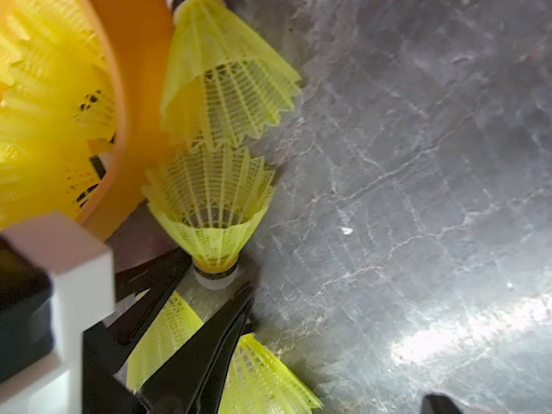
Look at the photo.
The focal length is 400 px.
From the viewpoint of this photo, the spot at pixel <61, 42> is 0.222m away.
From the viewpoint of this photo, the spot at pixel <303, 379> is 0.251m away.
From the viewpoint of this photo, the spot at pixel <172, 334> is 0.279m away.
From the viewpoint of this photo, the spot at pixel <395, 198> is 0.181m away.
From the viewpoint of this photo, the spot at pixel <36, 266> is 0.123m away.
From the viewpoint of this photo, the spot at pixel <439, 326> is 0.185m away.
The 3D distance between the spot at pixel <387, 42> and the spot at pixel <172, 334> comes to 0.218m.
